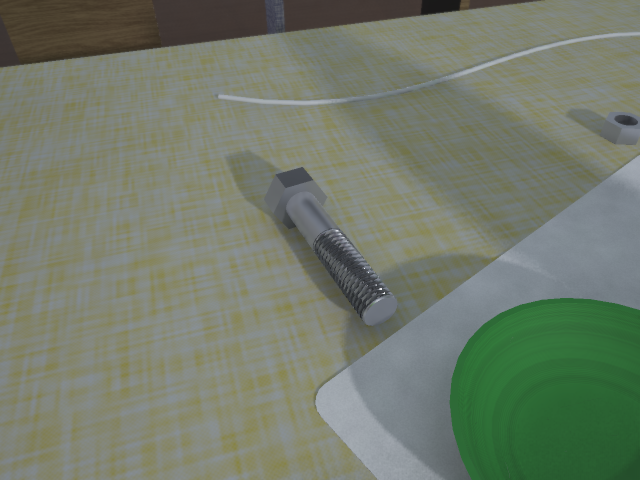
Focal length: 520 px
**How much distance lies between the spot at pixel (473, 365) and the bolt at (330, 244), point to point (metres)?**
0.096 m

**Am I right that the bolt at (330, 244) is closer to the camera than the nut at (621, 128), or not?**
Yes

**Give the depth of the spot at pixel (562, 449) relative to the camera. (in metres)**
0.206 m

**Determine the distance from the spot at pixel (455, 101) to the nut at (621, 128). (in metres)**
0.129 m

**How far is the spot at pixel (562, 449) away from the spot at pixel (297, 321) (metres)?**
0.130 m

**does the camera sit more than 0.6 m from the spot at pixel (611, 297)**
No

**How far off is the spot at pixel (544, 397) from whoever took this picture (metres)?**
0.223 m

